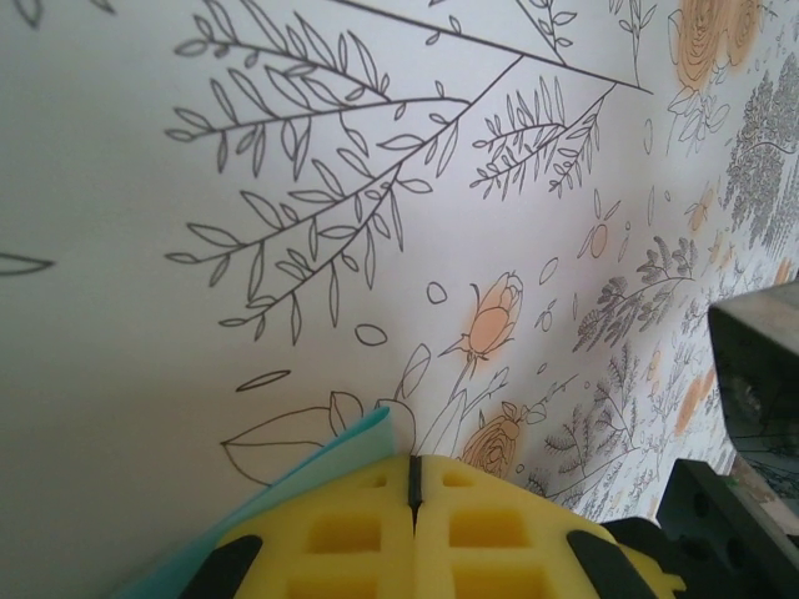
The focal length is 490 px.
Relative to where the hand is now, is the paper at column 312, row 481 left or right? The paper at column 312, row 481? left.
